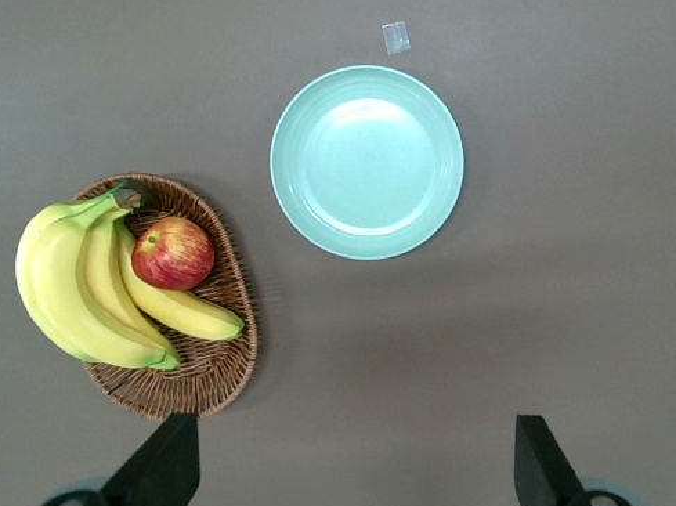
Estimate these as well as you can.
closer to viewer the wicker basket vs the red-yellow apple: red-yellow apple
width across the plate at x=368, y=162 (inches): 7.7
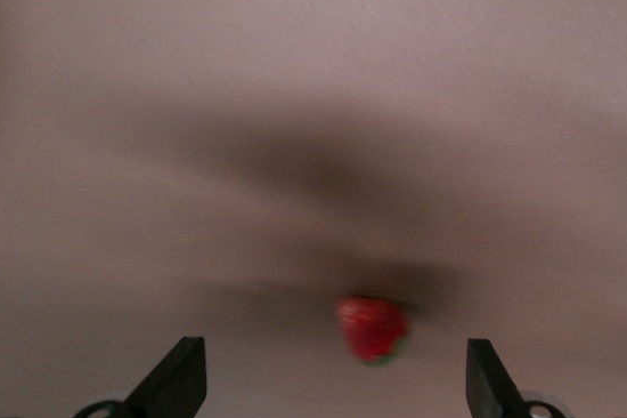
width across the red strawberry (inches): 1.2
